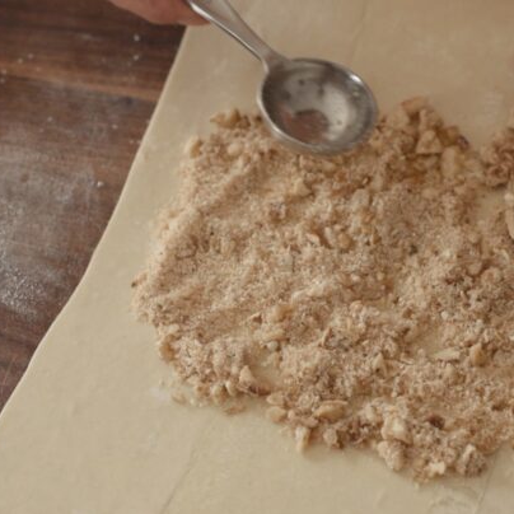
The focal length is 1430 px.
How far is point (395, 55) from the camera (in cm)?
52.8
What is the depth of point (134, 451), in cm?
46.1
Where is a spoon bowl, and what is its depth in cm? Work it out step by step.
Location: (317, 106)
Opposite edges: (260, 87), (374, 124)
Size in pixels = √((374 − 260)² + (124 − 87)²) = 120 px
Real size ≈ 4.3 cm
Depth = focal length × real size ÷ size in pixels = 1430 × 4.3 ÷ 120 = 51.2 cm
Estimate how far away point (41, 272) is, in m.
0.500
